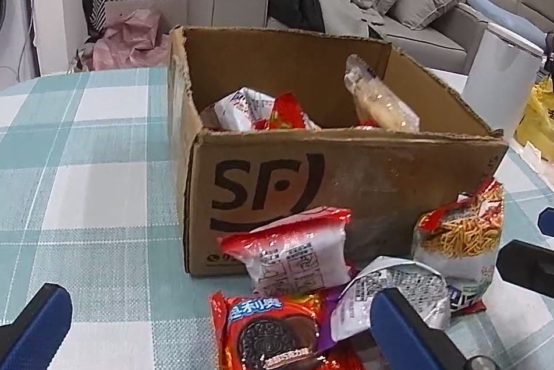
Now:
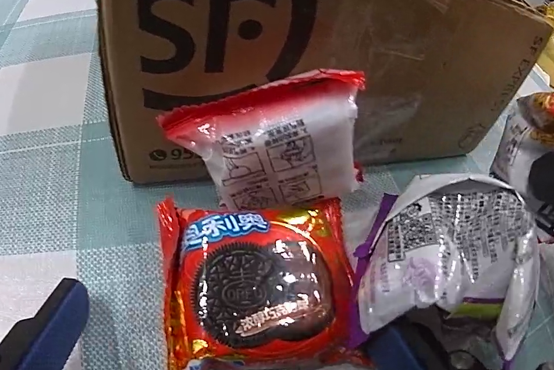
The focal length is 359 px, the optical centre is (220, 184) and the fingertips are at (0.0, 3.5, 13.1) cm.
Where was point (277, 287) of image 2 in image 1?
[287, 341]
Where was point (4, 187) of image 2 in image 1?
[88, 270]
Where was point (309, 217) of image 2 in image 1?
[309, 298]
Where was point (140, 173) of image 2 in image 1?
[199, 269]
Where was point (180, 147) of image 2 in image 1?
[230, 256]
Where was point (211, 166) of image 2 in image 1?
[251, 270]
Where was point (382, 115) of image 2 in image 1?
[370, 228]
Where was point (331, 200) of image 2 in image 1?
[330, 289]
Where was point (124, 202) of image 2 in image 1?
[185, 288]
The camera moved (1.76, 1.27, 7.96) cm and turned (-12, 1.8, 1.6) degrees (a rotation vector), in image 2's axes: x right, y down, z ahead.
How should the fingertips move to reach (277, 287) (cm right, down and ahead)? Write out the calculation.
In image 1: (287, 341)
Lens distortion: too large to triangulate
Depth by eye ≈ 12.4 cm
Right of the camera ≈ 2.1 cm
Down from the camera ≈ 3.7 cm
From the fingertips = (right, down, depth) − fingertips = (2.1, 3.7, 12.4) − (0.0, 3.5, 13.1) = (2.1, 0.2, -0.7) cm
Between the fingers? maybe
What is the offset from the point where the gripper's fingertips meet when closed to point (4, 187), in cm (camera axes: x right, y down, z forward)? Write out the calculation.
In image 1: (88, 270)
Lens distortion: too large to triangulate
Depth by eye ≈ 18.1 cm
Right of the camera ≈ -12.4 cm
Down from the camera ≈ 0.1 cm
From the fingertips = (right, down, depth) − fingertips = (-12.4, 0.1, 18.1) − (0.0, 3.5, 13.1) = (-12.4, -3.4, 5.0) cm
Between the fingers? no
